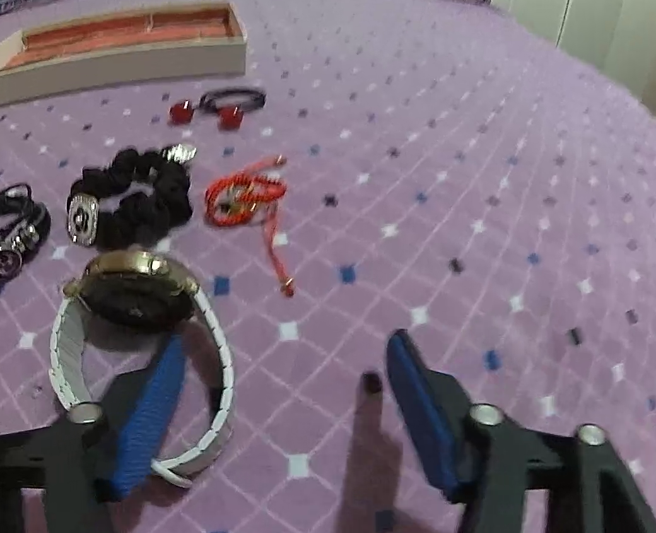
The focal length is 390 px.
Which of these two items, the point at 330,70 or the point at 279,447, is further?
the point at 330,70

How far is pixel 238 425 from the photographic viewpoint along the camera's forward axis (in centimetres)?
12.0

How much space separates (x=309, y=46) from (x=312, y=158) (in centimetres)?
26.6

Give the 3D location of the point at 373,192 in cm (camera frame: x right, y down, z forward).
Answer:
(2.5, -4.0, 21.2)

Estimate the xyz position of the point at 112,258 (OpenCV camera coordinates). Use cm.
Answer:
(-7.0, -0.2, 11.4)

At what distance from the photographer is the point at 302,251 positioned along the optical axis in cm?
17.4

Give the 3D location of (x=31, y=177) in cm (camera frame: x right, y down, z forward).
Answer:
(-18.1, -5.3, 18.5)

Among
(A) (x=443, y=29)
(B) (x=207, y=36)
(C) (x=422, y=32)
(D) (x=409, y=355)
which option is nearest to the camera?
(D) (x=409, y=355)

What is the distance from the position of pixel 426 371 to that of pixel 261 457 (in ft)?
0.198

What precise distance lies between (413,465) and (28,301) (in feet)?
0.543

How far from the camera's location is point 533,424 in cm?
13.3

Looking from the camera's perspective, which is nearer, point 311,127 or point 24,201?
point 24,201

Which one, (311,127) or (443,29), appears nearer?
(311,127)

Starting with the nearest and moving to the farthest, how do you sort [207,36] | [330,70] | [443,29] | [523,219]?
[523,219], [330,70], [207,36], [443,29]

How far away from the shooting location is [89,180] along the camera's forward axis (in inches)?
6.61

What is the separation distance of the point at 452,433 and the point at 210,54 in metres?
0.343

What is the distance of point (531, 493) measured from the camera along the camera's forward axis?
0.115 m

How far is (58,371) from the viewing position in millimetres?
99

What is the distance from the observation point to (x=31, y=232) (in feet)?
0.461

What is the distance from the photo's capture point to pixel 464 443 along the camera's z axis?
7.4cm

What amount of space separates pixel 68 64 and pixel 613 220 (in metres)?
0.469

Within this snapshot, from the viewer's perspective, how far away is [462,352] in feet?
0.487

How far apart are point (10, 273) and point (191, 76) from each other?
9.96 inches
